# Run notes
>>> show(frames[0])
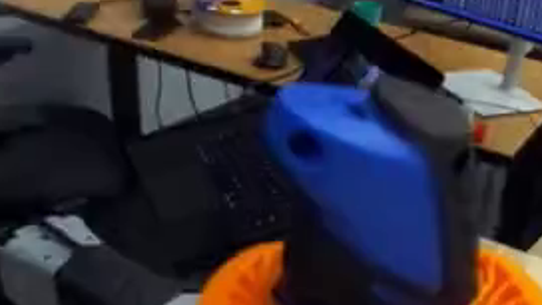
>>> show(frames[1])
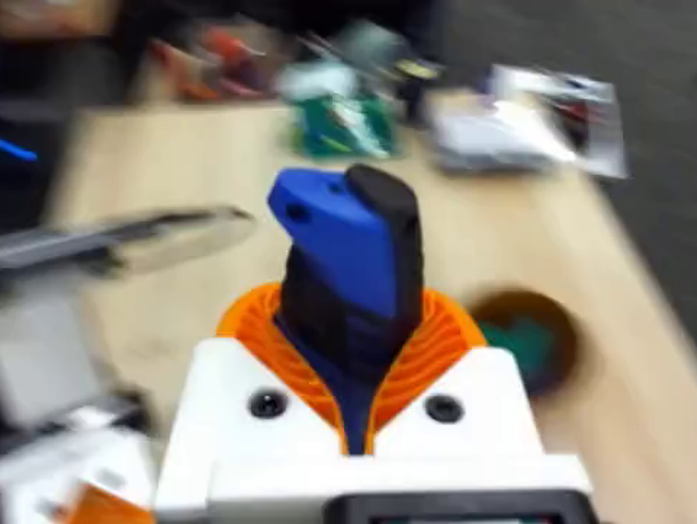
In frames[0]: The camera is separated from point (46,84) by 8.4 ft.
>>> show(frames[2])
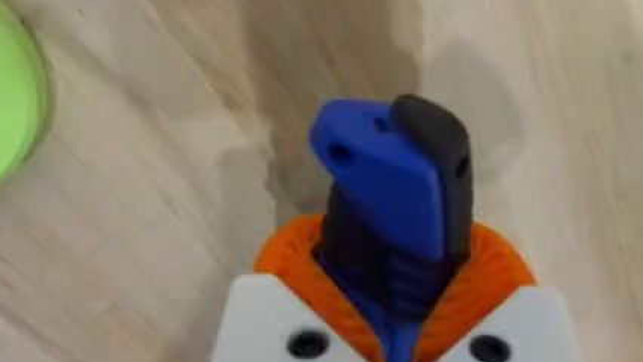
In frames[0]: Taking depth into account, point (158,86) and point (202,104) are 0.8 ft apart.
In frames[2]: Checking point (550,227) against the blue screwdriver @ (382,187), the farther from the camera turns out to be point (550,227).
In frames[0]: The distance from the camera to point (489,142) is 4.7 ft.
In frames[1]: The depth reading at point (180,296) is 2.1 ft.
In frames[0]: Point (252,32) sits 6.5 ft from the camera.
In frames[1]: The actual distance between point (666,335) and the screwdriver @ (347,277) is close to 2.1 ft.
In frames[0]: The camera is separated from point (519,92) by 5.4 ft.
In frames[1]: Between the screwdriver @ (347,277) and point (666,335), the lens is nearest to the screwdriver @ (347,277).
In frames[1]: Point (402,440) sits 0.4 ft from the camera.
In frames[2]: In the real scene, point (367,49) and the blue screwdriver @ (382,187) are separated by 0.3 ft, point to point.
